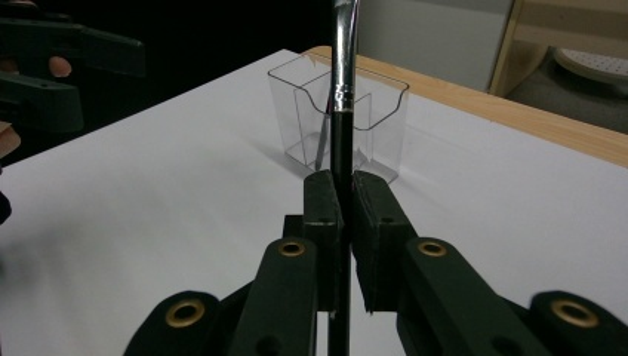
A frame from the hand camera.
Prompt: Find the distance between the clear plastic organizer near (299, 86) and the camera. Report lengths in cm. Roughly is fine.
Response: 29 cm

